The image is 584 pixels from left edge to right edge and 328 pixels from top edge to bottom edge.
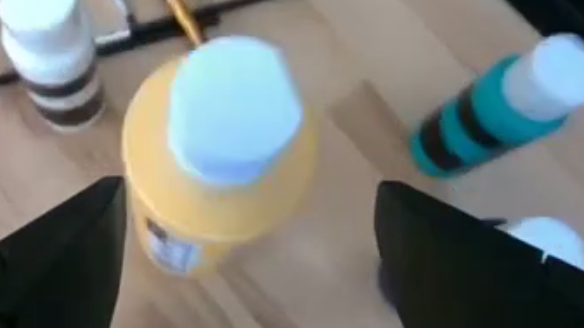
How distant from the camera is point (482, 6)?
338 millimetres

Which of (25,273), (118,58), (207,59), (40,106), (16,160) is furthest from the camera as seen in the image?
(118,58)

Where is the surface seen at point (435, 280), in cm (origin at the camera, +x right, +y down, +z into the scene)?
(2.1, 1.7, 8.9)

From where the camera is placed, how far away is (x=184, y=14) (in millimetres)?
281

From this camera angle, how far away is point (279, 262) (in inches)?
10.65

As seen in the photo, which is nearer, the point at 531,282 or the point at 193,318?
the point at 531,282

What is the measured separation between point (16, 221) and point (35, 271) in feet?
0.672

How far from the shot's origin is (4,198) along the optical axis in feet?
0.812

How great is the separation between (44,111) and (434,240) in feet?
0.654

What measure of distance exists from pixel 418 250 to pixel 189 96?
0.051 meters

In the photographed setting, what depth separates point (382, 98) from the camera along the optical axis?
30.7cm

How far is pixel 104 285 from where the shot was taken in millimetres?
86

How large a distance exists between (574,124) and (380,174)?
117mm

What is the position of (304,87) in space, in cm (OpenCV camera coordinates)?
(0.6, -4.0, 29.8)

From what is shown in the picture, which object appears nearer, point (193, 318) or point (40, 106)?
point (40, 106)

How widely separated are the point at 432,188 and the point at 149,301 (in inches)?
5.92

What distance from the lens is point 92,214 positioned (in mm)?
84

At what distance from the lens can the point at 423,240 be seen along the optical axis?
0.301 feet

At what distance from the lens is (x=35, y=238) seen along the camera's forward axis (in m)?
0.075

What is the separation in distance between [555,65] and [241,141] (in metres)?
0.148

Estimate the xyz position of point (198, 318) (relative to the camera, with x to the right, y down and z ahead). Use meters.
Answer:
(-0.043, 0.069, 0.255)

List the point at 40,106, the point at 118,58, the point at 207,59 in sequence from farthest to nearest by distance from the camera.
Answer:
the point at 118,58
the point at 40,106
the point at 207,59

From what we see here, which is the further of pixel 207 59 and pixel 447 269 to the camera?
pixel 207 59
